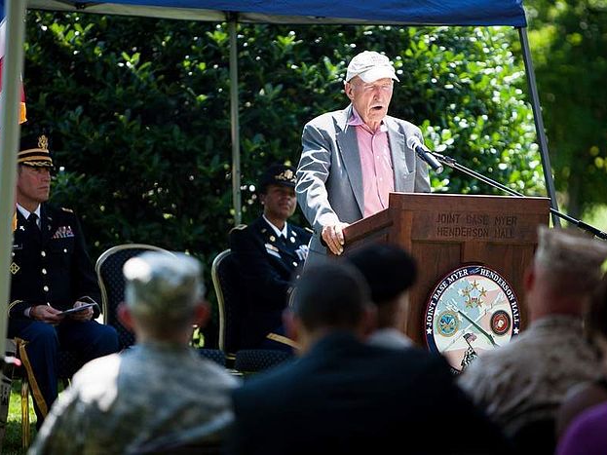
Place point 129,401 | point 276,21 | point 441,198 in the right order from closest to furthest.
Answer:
point 129,401 < point 441,198 < point 276,21

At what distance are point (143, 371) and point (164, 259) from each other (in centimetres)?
33

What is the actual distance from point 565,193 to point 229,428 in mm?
60161

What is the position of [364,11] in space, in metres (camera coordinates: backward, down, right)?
(-14.52, -1.14, 0.32)

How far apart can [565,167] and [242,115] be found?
1748 inches

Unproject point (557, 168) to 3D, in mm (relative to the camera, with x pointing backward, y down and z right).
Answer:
(-62472, -1352, 5786)

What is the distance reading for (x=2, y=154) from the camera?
835 centimetres

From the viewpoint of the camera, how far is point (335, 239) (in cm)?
1140

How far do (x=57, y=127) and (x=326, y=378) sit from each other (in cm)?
1334

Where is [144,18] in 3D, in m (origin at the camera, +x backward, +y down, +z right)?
(-19.75, -1.50, -1.14)

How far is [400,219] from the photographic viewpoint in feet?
35.5

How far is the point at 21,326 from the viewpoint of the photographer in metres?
14.1

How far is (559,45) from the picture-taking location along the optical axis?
65816 millimetres

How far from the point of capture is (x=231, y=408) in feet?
20.9

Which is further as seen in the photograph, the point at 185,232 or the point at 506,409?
the point at 185,232

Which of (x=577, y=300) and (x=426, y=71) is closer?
(x=577, y=300)

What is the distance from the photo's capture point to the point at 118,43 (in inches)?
772

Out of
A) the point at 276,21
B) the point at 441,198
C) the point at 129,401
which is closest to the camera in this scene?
the point at 129,401

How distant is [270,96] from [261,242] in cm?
306

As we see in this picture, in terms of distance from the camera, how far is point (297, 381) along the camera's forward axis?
19.4 feet

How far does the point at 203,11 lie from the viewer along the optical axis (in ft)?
57.6

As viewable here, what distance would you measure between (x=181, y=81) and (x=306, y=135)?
6.80 metres
